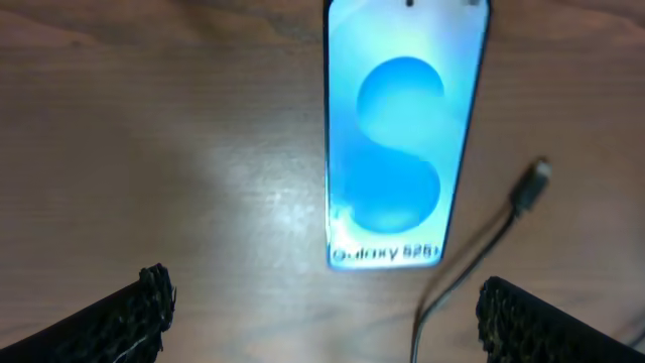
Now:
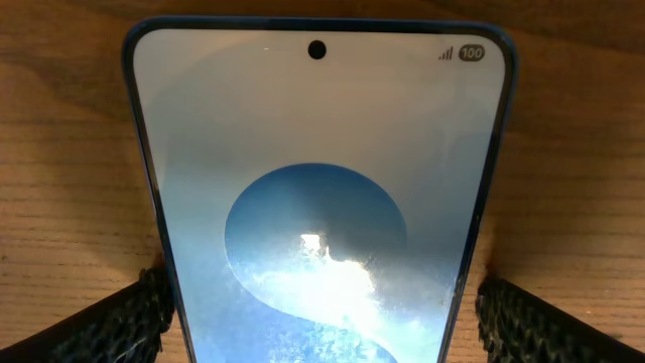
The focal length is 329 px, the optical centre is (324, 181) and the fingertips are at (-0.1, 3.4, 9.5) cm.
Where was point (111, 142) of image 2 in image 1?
[300, 55]
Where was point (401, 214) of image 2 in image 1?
[442, 81]
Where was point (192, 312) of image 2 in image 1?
[331, 150]
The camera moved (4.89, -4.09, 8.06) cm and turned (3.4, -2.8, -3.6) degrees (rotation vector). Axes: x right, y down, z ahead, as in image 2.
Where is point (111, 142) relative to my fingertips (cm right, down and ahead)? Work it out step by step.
Same point in image 1: (300, 55)
Lens distortion: small
Corrected for the turn = (300, 55) rotated by (-3.4, 2.8, 3.6) degrees = (324, 76)
Parallax in x = 324 - 111 = 213 px
Pixels from centre = 324 - 324 = 0 px
Depth = (focal length * move right - pixels from centre * move ahead) / parallax = (329 * 4.89 - 0 * 8.06) / 213 = (1608.81 - 0) / 213 = 1608.81 / 213 = 7.6 cm
Right of the camera = (x - centre x) * depth / focal length = (111 - 324) * 7.6 / 329 = -4.9 cm
Down from the camera = (y - centre y) * depth / focal length = (142 - 181) * 7.6 / 329 = -0.9 cm
From the fingertips = (right, down, depth) - fingertips = (-4.9, -0.9, 7.6) - (-0.1, 3.4, 9.5) = (-4.8, -4.3, -1.9) cm
Between the fingers? no
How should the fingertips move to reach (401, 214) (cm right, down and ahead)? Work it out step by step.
Same point in image 1: (442, 81)
Lens distortion: small
Corrected for the turn = (442, 81) rotated by (-3.4, 2.8, 3.6) degrees = (464, 108)
Parallax in y = 108 - 214 = -106 px
Pixels from centre = 108 - 181 = -73 px
Depth = (focal length * move down - pixels from centre * move ahead) / parallax = (329 * (-4.09) - (-73) * 8.06) / (-106) = (-1345.61 - (-588.38)) / (-106) = -757.23 / (-106) = 7.1 cm
Right of the camera = (x - centre x) * depth / focal length = (401 - 324) * 7.1 / 329 = 1.7 cm
Down from the camera = (y - centre y) * depth / focal length = (214 - 181) * 7.1 / 329 = 0.7 cm
From the fingertips = (right, down, depth) - fingertips = (1.7, 0.7, 7.1) - (-0.1, 3.4, 9.5) = (1.8, -2.7, -2.4) cm
Between the fingers? no
